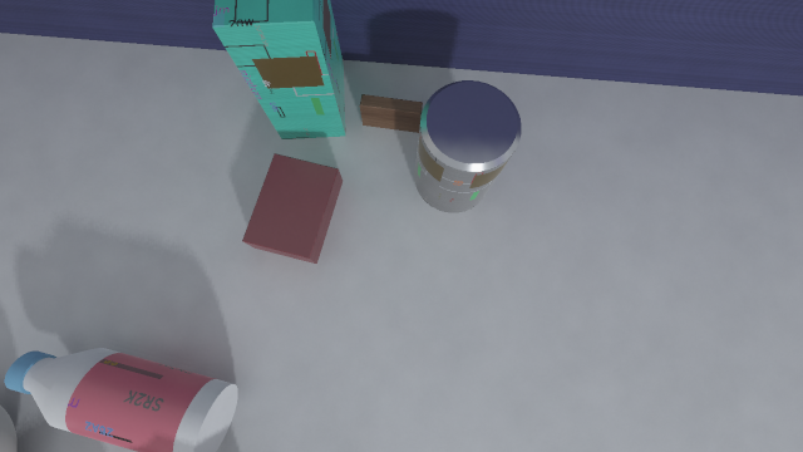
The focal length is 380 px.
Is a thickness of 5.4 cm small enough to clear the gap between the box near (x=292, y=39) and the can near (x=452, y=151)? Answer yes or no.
Yes.
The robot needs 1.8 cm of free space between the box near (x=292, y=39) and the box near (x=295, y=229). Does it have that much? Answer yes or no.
Yes.
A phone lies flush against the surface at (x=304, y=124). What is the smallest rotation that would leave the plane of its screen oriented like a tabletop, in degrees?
90 deg.
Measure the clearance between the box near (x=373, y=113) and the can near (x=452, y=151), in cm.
2.2 cm.
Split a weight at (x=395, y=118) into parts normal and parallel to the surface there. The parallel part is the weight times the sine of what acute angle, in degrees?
90 deg.
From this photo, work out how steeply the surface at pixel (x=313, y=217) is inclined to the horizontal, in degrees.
0 deg.
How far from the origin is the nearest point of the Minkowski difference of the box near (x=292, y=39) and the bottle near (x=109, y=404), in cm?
22.5 cm.
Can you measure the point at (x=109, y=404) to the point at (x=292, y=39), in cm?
28.7 cm.
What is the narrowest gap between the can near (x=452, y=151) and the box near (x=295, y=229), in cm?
7.1 cm.
